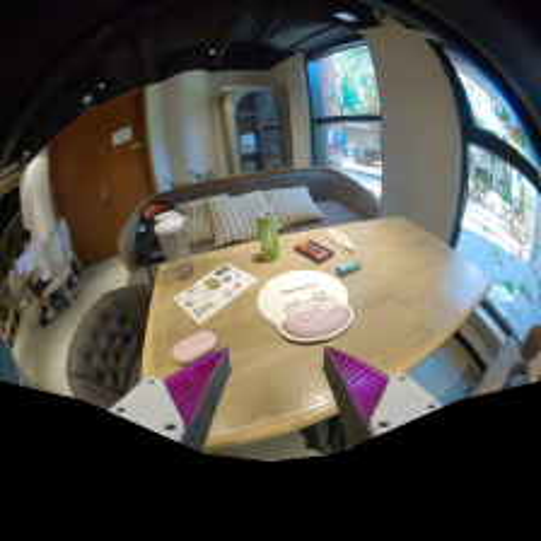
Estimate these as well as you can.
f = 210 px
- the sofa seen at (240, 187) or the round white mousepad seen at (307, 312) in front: The round white mousepad
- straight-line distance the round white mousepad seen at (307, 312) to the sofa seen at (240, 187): 1.422 m
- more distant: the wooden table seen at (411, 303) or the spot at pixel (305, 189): The spot at pixel (305, 189)
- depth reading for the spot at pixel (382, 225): 0.850 m
